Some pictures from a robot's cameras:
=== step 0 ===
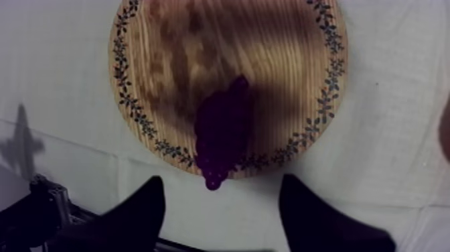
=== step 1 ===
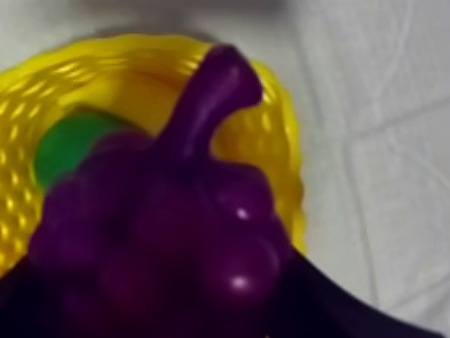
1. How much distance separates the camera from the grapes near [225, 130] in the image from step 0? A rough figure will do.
11 inches
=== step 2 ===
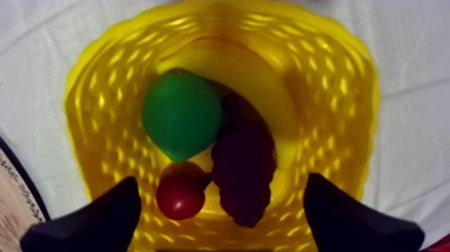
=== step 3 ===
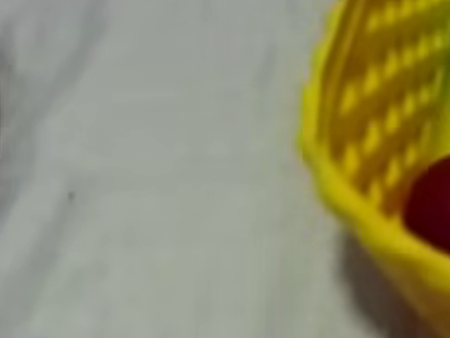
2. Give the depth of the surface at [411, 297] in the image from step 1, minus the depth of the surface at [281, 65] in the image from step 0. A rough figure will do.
3 inches
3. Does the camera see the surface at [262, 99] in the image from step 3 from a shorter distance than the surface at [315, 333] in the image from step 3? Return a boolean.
false
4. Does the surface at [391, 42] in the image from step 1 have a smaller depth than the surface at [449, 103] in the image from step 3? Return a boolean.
false
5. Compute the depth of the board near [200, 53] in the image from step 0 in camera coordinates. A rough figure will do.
12 inches
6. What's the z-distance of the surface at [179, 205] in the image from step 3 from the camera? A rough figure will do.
12 inches
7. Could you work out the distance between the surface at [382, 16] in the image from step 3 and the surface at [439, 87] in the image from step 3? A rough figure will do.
2 inches
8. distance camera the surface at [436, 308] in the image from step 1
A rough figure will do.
15 inches
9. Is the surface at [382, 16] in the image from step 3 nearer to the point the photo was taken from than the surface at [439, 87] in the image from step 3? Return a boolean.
true
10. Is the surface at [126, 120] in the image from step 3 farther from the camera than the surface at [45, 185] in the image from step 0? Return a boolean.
false
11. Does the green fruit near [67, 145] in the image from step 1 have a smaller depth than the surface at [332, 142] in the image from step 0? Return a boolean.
true
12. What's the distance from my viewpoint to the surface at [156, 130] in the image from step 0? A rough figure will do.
13 inches
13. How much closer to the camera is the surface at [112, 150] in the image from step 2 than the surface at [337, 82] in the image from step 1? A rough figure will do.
6 inches
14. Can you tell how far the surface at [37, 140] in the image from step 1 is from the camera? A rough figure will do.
10 inches
